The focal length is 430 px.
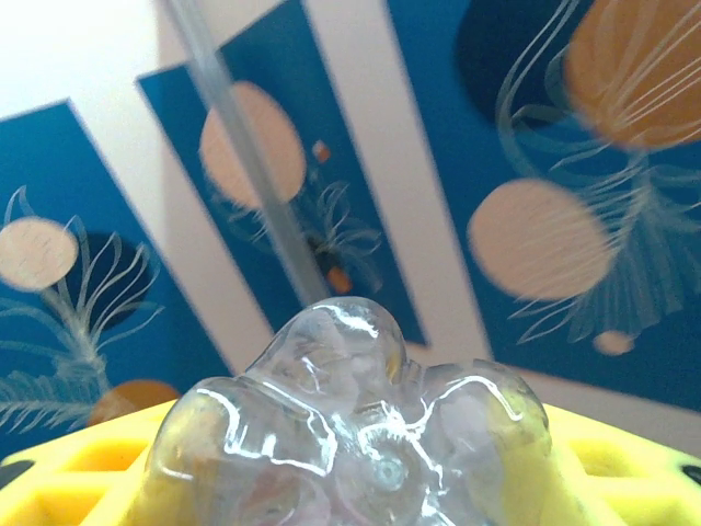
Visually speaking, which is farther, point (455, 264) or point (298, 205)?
point (298, 205)

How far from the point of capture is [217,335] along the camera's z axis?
0.821m

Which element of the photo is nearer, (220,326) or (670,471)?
(670,471)

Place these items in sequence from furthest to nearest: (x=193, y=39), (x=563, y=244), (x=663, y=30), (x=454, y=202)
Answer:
(x=193, y=39), (x=454, y=202), (x=563, y=244), (x=663, y=30)

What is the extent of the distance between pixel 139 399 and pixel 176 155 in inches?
16.82

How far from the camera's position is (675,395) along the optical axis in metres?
0.512

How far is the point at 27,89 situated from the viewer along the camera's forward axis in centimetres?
61.2

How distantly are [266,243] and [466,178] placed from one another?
1.517 ft

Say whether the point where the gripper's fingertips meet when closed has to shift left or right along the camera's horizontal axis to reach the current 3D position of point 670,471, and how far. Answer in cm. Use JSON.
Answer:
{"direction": "right", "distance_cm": 4.5}

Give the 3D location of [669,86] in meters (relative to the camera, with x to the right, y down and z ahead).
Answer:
(0.274, -0.151, 0.364)

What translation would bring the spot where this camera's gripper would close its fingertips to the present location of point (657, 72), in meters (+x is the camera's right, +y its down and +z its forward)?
(0.263, -0.196, 0.271)

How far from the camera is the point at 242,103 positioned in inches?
31.32

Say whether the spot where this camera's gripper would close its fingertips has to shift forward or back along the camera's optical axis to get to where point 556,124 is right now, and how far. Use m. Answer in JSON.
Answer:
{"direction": "forward", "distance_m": 0.348}

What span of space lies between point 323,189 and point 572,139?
424 millimetres

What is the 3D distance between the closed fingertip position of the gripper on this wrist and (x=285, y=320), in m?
0.844

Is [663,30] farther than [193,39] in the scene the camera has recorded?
No

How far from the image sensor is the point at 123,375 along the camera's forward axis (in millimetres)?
712

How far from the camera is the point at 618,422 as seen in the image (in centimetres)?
59.2

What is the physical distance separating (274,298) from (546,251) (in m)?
0.552

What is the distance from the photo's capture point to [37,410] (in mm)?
635

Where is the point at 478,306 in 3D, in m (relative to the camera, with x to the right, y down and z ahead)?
(0.198, 0.066, 0.658)

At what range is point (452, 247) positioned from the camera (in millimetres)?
628

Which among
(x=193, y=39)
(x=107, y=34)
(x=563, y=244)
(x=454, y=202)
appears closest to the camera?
(x=563, y=244)

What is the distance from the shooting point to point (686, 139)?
37.5cm

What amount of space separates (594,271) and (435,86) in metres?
0.287

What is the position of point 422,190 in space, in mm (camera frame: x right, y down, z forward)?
(105, -103, 610)

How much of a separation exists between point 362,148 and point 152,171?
0.363 meters
